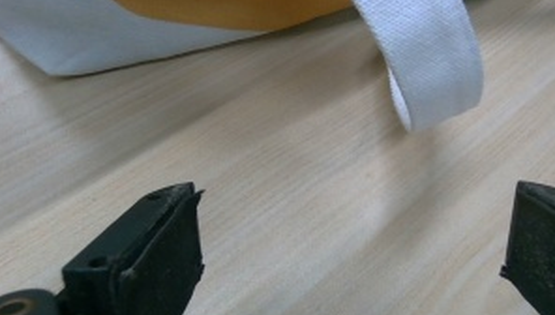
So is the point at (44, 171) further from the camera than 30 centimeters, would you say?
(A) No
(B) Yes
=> A
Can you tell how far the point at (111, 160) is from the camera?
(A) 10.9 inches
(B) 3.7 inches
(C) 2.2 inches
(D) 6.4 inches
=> D
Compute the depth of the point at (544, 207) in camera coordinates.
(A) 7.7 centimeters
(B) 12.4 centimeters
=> A
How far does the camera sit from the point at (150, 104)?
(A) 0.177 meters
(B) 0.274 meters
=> A
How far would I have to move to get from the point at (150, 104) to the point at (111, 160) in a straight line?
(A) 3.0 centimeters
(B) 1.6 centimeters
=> A
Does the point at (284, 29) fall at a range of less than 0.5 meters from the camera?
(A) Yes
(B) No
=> A
